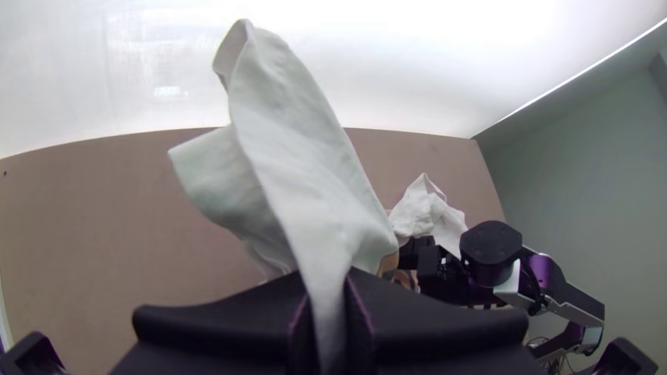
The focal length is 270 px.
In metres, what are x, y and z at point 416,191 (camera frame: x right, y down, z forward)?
(0.157, 0.007, 0.492)

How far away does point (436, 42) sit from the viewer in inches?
15.54

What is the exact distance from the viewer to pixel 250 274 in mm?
321

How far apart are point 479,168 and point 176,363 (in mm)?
902

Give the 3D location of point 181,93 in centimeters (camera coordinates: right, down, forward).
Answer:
(-21.1, -13.5, 31.8)

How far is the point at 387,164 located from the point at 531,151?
5.589ft

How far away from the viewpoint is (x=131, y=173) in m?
0.281

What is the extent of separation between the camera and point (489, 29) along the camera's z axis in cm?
37.9

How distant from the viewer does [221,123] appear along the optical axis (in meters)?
0.394

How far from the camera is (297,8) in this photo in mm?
260

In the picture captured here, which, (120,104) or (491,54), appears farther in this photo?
(491,54)

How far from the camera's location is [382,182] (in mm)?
508

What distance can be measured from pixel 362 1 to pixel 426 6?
103mm

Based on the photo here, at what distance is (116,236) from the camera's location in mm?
245

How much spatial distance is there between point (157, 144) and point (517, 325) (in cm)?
40.1

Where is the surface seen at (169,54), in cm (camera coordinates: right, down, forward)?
(-18.9, -15.8, 24.3)

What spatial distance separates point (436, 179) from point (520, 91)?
19.77 inches

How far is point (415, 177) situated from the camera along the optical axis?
0.568 meters

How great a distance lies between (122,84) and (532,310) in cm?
56.9

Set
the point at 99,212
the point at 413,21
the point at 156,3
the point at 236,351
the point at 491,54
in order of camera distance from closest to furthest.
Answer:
the point at 236,351
the point at 156,3
the point at 99,212
the point at 413,21
the point at 491,54

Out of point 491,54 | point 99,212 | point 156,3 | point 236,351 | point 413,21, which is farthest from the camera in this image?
point 491,54

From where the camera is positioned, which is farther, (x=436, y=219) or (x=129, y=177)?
(x=436, y=219)

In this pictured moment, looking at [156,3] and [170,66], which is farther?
[170,66]
